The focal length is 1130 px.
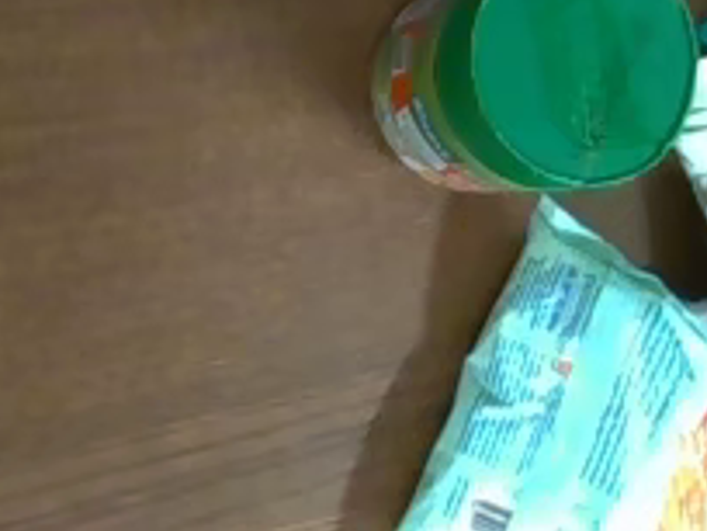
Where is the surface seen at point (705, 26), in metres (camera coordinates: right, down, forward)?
(0.122, -0.084, 0.390)

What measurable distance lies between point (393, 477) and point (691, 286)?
0.407ft

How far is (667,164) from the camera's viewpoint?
39.7 cm

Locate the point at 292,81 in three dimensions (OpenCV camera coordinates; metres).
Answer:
(-0.020, -0.059, 0.358)

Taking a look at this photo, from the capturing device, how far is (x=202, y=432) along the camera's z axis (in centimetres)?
35.4

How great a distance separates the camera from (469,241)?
0.376 meters

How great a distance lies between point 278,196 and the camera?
35.8 centimetres

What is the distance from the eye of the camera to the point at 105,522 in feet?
1.138

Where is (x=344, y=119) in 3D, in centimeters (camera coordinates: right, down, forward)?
(-0.3, -4.8, 36.3)

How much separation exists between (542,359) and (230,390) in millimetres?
96

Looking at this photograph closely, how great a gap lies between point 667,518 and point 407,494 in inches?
3.24

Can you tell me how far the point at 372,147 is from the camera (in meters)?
0.366

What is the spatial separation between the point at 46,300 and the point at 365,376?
103 mm

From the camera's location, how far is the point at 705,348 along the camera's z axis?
34.7 centimetres

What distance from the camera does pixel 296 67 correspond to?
0.358 meters

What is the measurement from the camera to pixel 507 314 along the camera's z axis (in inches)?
14.05
